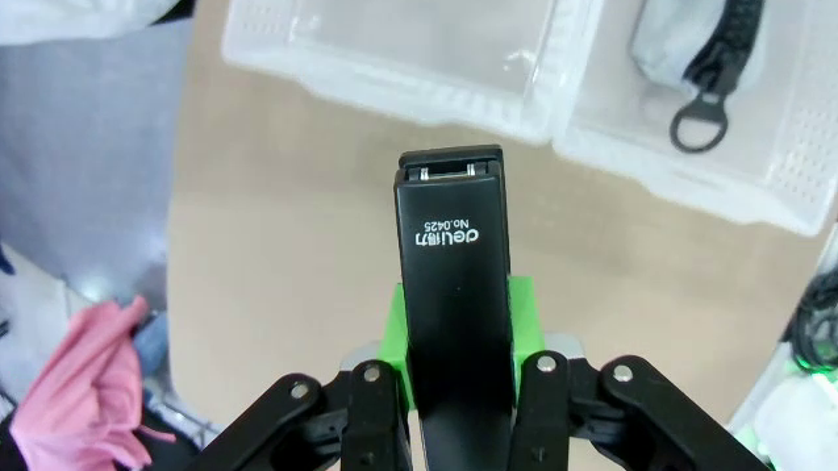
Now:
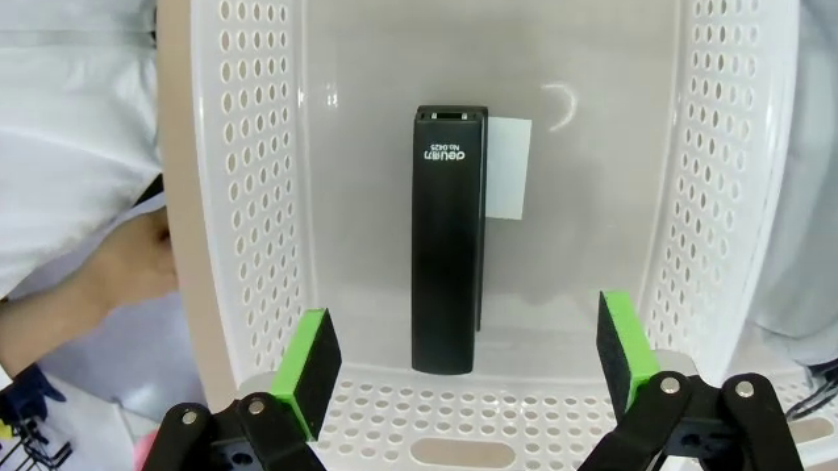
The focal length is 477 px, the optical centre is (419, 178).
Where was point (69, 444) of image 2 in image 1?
[6, 322]
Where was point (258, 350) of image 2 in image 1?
out of view
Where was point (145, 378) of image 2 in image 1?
[97, 256]
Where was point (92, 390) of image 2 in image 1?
[43, 263]
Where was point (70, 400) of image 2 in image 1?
[19, 274]
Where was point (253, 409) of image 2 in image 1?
on the gripper
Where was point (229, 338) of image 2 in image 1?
out of view
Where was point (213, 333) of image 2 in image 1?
[214, 19]
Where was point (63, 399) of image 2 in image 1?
[13, 272]
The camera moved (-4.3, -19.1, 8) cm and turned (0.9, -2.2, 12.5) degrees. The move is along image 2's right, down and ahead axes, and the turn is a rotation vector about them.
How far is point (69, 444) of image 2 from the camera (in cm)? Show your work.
Same point in image 1: (6, 322)
Lens distortion: too large to triangulate
Estimated depth ~ 191.7 cm
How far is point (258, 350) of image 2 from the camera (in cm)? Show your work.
Same point in image 1: out of view, so can't triangulate
Estimated depth ~ 20.9 cm
